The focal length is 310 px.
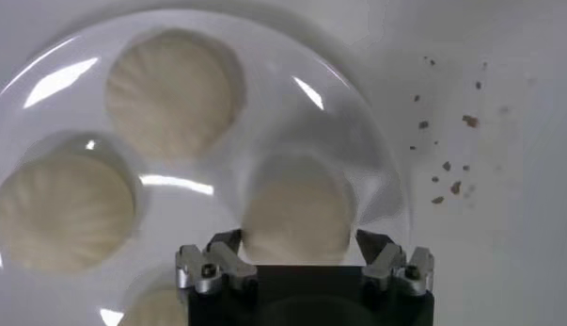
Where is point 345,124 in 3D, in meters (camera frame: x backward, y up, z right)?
(-0.224, 0.028, 0.045)

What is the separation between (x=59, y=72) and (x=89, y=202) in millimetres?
89

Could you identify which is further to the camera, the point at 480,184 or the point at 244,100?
the point at 480,184

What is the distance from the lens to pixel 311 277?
0.158 m

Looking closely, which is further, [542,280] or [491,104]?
[542,280]

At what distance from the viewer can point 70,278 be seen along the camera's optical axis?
23.7cm

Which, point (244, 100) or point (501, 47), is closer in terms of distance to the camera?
point (244, 100)

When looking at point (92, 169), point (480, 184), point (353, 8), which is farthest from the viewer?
point (480, 184)

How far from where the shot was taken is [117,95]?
0.206 m

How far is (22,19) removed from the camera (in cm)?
22.1

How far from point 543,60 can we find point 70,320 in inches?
17.23

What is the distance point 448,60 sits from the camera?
249 millimetres

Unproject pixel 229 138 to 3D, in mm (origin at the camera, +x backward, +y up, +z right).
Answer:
(-233, 19, -41)

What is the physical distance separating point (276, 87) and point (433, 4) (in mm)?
146

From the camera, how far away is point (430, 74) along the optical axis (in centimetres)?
24.9

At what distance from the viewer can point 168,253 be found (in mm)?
241

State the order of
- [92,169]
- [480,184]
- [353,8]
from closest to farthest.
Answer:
[92,169], [353,8], [480,184]

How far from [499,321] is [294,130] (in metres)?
0.257

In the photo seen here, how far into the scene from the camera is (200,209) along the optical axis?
24.0 cm

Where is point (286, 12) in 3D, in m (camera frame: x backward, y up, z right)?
(-0.235, 0.115, 0.002)

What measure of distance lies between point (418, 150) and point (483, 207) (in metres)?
0.079

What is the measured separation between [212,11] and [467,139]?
0.230m

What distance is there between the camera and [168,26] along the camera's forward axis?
0.205m
